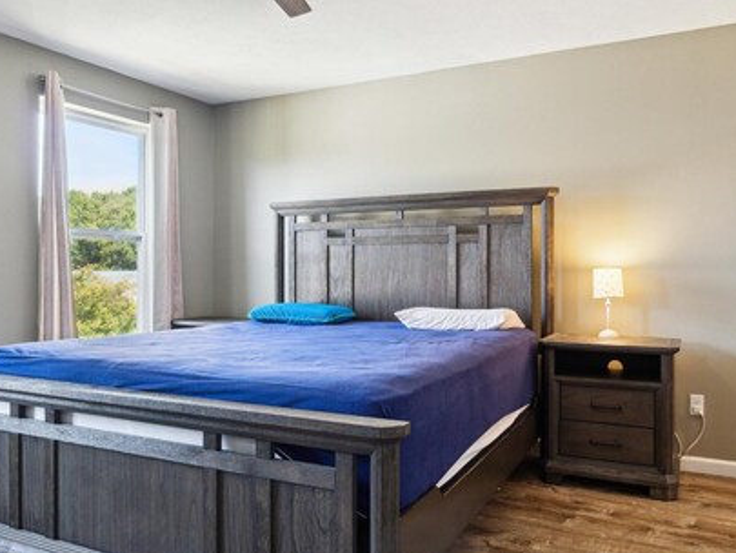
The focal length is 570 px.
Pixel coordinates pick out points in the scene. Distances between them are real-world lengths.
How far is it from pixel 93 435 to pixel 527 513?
72.7 inches

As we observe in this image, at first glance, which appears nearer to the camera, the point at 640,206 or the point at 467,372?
the point at 467,372

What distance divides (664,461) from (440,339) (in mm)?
1262

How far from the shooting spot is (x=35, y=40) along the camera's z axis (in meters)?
3.66

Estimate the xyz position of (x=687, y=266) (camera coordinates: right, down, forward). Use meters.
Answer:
(1.82, -0.06, 3.13)

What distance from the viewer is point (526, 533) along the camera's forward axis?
2354 millimetres

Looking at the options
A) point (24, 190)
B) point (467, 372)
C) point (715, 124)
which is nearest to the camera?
point (467, 372)

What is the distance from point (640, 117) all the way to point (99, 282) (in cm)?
370

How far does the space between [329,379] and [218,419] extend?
1.11ft

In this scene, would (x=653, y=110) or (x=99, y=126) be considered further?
(x=99, y=126)

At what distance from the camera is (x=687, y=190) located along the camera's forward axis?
314 centimetres

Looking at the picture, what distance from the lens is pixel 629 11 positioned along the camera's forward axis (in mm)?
2957

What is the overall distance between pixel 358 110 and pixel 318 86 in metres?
0.38

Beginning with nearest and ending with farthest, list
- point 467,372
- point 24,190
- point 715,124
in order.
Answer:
point 467,372 → point 715,124 → point 24,190

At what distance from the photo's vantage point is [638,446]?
2.77m

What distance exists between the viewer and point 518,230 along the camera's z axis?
3.45m

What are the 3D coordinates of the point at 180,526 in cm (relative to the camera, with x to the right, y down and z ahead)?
(-58, 78, 180)

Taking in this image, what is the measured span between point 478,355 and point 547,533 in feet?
2.72

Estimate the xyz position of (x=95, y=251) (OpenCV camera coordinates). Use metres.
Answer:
(-1.88, -0.16, 4.16)

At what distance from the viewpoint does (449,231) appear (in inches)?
144

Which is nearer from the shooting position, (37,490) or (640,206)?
(37,490)

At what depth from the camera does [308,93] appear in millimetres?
4502

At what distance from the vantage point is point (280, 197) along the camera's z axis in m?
4.63
